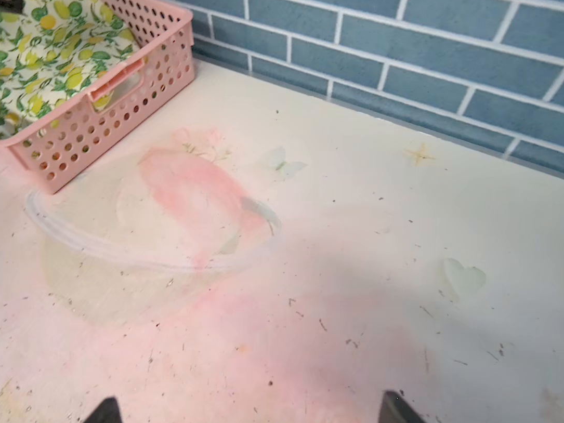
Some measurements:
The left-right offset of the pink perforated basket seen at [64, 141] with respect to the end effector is 179 millimeters to the left.
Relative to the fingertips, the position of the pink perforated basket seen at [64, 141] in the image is higher.
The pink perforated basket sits 357 millimeters from the camera.
